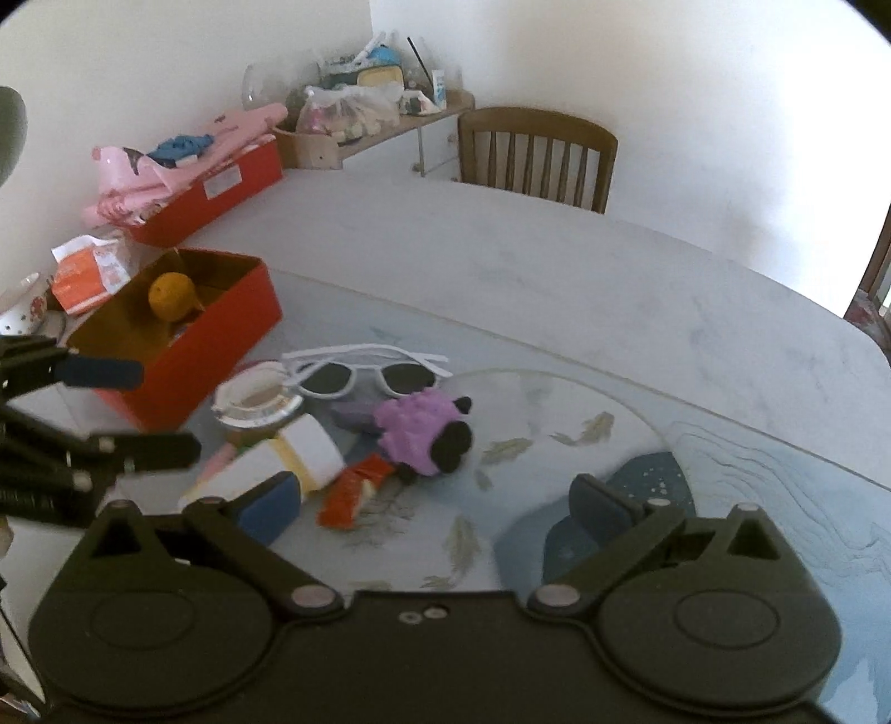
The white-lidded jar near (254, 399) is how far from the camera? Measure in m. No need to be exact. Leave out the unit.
0.28

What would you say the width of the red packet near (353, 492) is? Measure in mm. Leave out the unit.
23

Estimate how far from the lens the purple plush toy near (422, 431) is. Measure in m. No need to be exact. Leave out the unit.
0.24

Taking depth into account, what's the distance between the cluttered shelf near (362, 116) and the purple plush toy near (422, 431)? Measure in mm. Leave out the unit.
781

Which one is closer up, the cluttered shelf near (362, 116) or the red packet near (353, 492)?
red packet

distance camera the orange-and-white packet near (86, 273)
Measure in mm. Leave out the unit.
415

